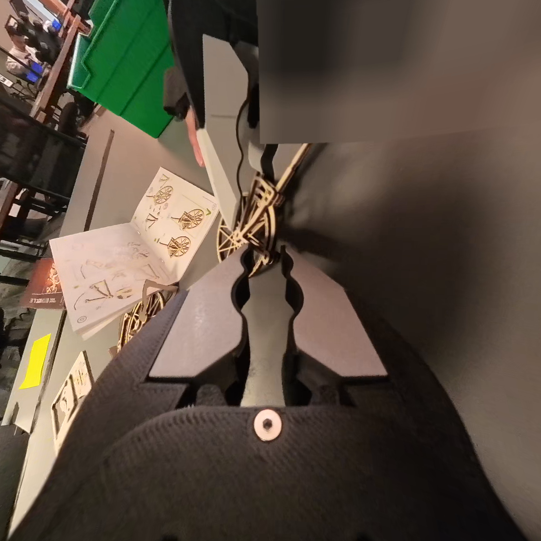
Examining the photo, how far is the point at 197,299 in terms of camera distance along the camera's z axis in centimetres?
9.1

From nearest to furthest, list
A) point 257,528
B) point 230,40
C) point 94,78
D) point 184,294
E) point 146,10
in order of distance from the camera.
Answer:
point 257,528 → point 184,294 → point 230,40 → point 146,10 → point 94,78

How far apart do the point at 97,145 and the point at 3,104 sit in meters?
1.644

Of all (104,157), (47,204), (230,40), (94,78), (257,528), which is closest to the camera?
(257,528)

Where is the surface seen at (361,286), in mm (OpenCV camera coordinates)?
(51, 9, 127)

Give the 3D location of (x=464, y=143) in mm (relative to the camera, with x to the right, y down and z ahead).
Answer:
(100, -65, 116)

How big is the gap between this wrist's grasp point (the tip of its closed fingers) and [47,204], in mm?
2228

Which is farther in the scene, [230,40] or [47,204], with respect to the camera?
[47,204]

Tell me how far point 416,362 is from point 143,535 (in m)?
0.073

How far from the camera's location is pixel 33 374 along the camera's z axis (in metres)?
0.372

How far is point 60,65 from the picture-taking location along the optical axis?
1.978 meters

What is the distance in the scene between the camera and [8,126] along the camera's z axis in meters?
1.391

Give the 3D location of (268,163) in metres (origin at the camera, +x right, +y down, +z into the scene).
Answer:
(-0.001, -0.072, 0.154)

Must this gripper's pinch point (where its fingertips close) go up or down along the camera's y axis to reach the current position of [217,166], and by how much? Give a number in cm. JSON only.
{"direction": "up", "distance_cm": 4.8}

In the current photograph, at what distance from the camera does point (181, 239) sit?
0.771 feet

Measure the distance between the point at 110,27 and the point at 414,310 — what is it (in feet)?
1.245

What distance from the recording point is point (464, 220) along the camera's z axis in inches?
4.26

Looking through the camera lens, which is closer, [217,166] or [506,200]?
[506,200]

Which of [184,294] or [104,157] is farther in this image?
[104,157]

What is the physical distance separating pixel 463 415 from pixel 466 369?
0.018 m

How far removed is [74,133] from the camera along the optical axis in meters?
2.620

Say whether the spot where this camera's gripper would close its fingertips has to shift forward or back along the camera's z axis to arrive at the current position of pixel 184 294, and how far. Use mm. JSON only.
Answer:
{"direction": "back", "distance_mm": 59}

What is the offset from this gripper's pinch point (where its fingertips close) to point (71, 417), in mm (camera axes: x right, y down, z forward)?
(-230, 185, 110)

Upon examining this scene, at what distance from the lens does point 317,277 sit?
104 millimetres

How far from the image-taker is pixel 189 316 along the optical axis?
0.272 ft

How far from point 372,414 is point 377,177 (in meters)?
0.129

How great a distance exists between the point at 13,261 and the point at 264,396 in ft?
22.388
